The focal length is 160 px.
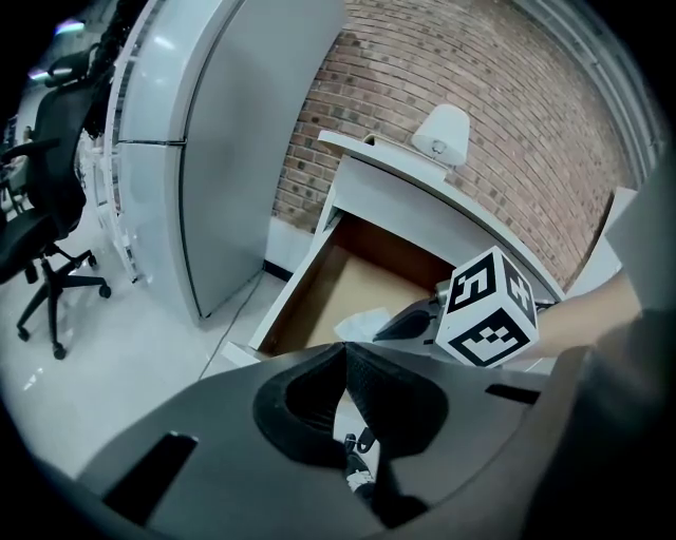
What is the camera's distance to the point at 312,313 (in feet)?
0.927

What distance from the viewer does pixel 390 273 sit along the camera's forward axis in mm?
386

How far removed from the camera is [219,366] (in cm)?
48.7

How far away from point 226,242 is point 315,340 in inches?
21.50

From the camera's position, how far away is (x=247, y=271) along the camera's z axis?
809mm

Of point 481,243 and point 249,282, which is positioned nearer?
point 481,243

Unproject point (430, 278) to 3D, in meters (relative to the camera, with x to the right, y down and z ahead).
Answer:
(0.231, 0.027, 0.377)

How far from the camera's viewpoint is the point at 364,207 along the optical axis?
0.236 metres

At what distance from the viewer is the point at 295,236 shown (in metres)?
0.881

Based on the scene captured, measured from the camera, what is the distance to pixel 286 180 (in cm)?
75.1

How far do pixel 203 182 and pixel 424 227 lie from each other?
0.548 meters

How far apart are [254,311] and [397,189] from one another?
816mm

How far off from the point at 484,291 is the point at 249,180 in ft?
2.323

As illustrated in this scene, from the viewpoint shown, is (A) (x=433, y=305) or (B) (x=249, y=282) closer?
(A) (x=433, y=305)

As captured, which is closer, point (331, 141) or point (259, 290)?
point (331, 141)

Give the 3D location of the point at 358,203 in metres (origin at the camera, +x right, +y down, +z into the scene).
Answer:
(0.028, -0.101, 0.235)

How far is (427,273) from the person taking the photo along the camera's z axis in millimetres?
374

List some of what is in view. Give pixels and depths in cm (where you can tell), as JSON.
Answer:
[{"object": "drawer", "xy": [318, 286], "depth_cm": 31.5}, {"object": "tall grey cabinet", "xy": [202, 138]}]
